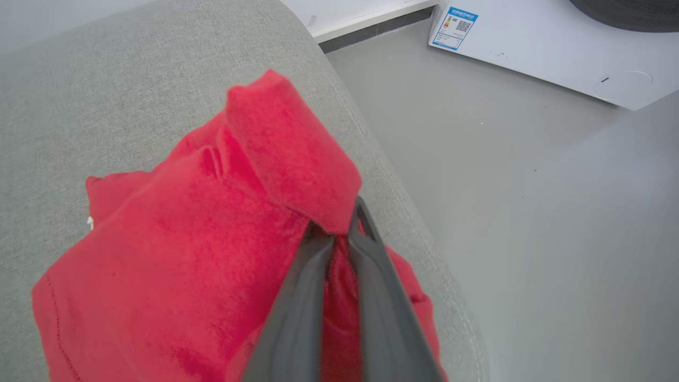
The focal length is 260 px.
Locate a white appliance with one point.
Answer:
(530, 42)

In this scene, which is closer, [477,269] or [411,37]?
[477,269]

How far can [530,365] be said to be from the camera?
43.7 cm

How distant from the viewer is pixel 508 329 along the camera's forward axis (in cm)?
45.7

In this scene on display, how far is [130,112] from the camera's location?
0.20 m

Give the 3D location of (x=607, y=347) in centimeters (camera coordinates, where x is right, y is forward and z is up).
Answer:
(50.0, 44.8, -29.7)

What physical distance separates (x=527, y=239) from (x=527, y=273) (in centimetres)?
6.7

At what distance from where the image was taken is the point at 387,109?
61.9 cm

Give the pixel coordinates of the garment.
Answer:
(212, 238)

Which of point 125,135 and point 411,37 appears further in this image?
point 411,37

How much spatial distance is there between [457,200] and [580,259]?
0.27 m

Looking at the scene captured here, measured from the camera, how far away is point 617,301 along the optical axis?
1.570 ft

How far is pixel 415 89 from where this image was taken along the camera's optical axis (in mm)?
639

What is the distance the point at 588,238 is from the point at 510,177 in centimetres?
20.0

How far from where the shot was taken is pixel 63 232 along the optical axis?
0.17 meters

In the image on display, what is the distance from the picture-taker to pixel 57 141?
0.19m

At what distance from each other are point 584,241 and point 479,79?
43.8 cm

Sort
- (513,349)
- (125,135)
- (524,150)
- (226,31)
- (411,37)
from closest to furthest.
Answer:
(125,135) < (226,31) < (513,349) < (524,150) < (411,37)

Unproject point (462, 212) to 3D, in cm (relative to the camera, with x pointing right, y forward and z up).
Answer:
(25.3, 52.6, -4.9)
